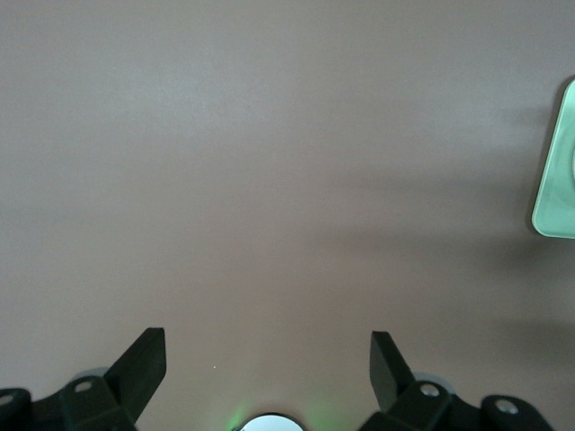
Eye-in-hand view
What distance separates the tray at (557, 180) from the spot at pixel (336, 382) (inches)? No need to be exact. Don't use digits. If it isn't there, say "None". Twenty-one inches.
